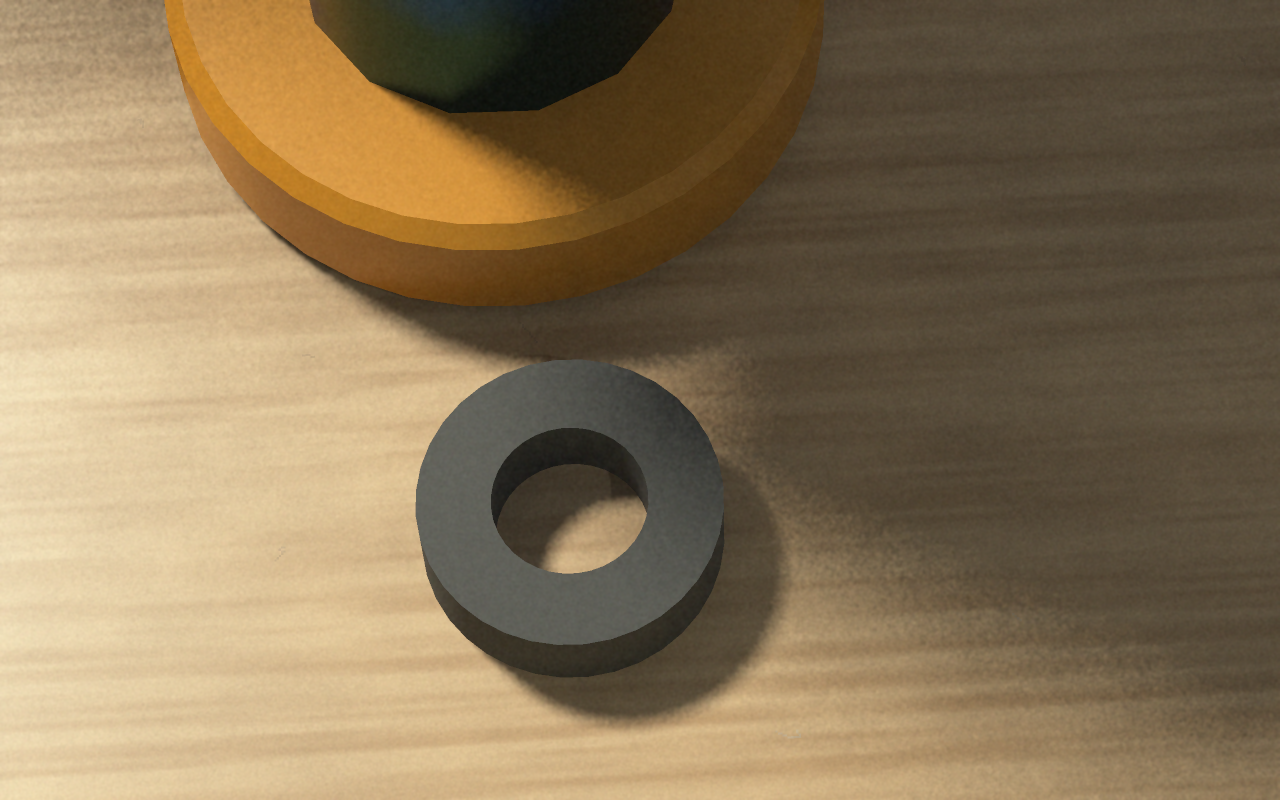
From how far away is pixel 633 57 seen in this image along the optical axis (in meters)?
0.865

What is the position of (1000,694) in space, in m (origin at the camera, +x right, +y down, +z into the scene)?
(0.073, 0.060, 0.843)

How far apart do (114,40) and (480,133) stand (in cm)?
9.9

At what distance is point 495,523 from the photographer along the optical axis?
85.8 cm

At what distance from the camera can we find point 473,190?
2.799 feet

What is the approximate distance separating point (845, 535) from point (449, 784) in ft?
0.318

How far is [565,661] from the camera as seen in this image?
0.838m

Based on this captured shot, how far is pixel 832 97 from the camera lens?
0.899 m

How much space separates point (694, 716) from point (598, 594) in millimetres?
33

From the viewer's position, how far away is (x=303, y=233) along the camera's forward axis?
873 mm

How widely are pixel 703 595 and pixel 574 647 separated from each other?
0.106 ft

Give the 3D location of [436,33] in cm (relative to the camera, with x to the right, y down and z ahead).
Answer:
(-4.1, -7.3, 83.0)

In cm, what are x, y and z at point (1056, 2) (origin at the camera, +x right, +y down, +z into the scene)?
(9.1, -8.7, 90.8)

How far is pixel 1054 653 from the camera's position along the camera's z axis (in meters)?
0.847

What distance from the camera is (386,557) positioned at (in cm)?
85.9

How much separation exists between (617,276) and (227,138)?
87 millimetres

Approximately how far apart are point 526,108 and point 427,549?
0.095m

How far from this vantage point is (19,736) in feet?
2.771
